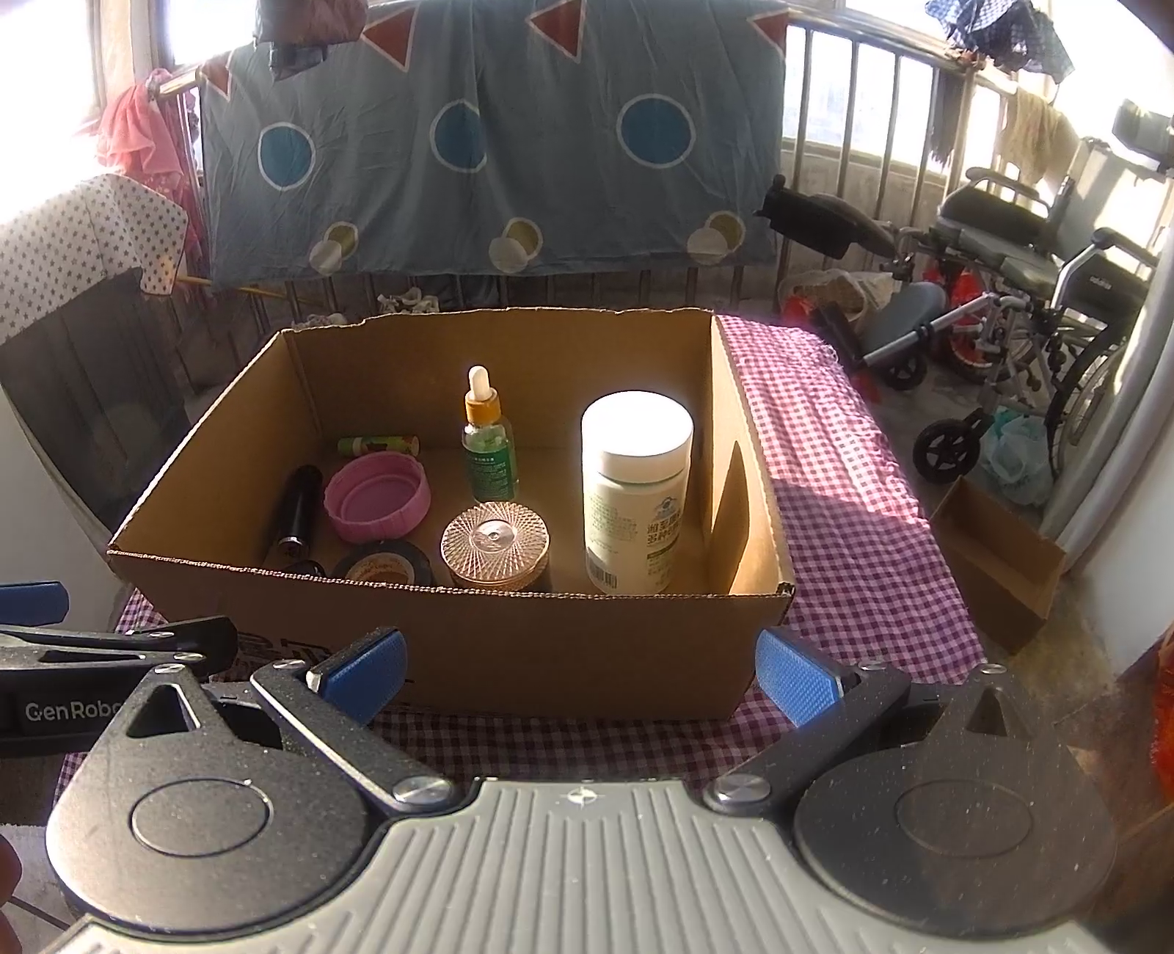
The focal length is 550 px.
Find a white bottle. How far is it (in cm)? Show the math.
Position in the image: (637, 492)
Opposite edges: (582, 492), (686, 492)
Apparent span = 686 - 582 = 104 px
True span ≈ 4.6 cm
Depth = focal length · true span / apparent span = 550 · 4.6 / 104 = 24.3 cm
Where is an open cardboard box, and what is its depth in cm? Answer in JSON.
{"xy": [514, 646], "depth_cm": 19.0}
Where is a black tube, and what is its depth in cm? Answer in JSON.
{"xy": [298, 514], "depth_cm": 31.5}
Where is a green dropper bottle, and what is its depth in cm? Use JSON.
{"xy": [489, 441], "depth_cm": 30.8}
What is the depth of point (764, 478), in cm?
20.1
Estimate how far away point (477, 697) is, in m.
0.227
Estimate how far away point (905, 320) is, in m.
0.825
